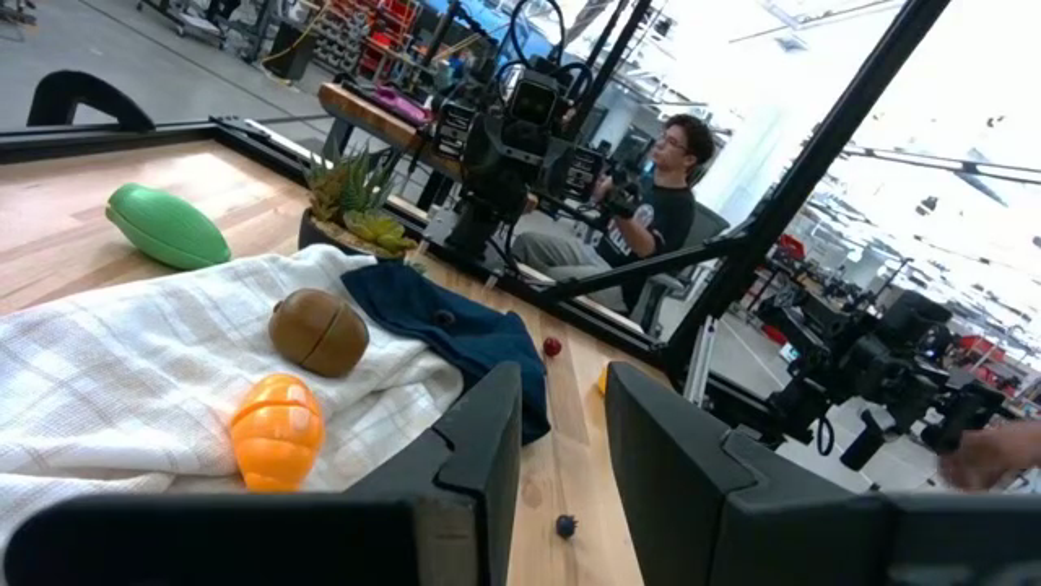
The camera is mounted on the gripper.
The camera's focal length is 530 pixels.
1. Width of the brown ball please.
That'd be about 6.7cm.
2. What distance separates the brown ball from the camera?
Estimated at 35.4cm.
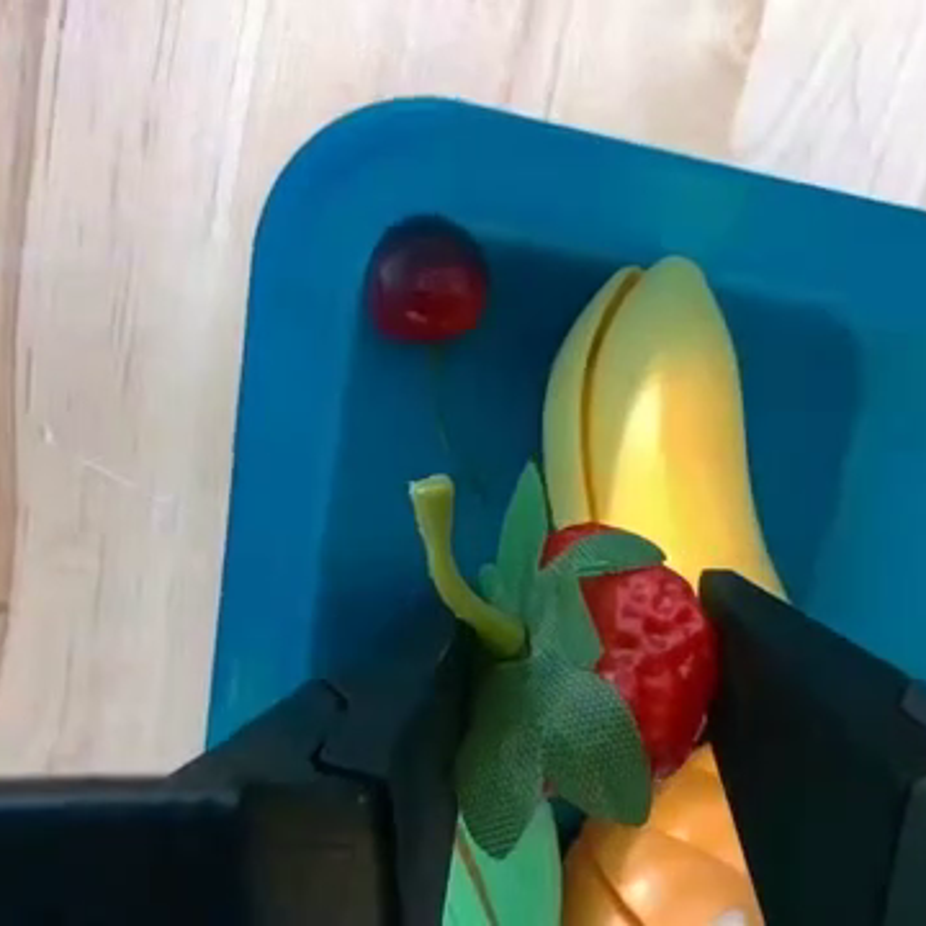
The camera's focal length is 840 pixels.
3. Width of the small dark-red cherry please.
That'd be about 2.0cm.
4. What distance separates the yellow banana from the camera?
Estimated at 13.7cm.
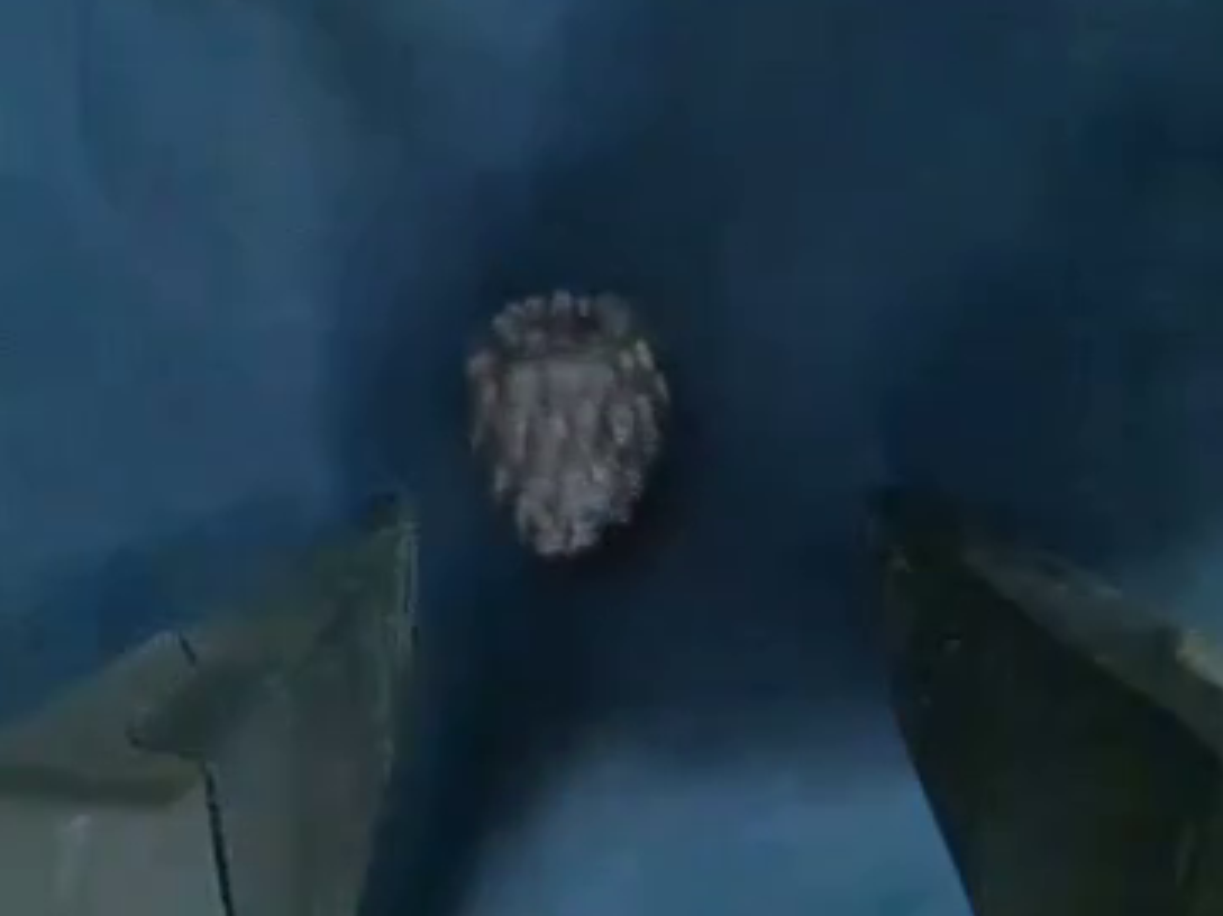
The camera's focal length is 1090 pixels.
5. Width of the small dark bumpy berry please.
That'd be about 2.1cm.
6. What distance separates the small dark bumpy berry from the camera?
Estimated at 10.9cm.
